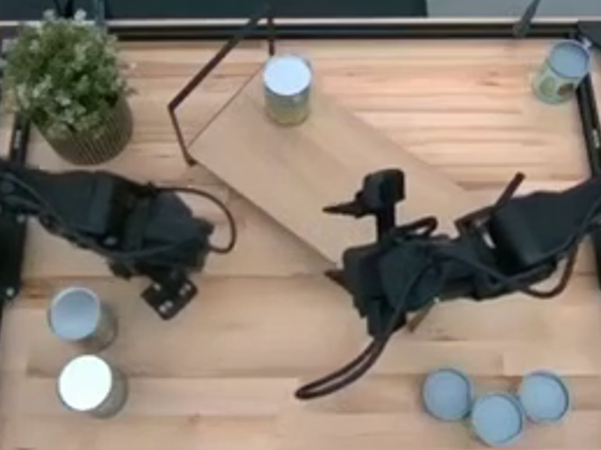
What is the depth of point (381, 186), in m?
0.774
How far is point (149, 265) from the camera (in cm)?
89.6
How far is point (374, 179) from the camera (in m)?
0.774
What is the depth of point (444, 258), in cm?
65.6
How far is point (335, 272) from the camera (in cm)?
87.0
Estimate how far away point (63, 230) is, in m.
0.734
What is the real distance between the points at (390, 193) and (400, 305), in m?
0.129
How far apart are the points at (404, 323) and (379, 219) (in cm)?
12.7
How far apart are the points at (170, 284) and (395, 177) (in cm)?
30.2
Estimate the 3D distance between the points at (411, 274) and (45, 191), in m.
0.359
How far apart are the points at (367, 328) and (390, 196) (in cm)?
15.0
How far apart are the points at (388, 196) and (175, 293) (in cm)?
28.7
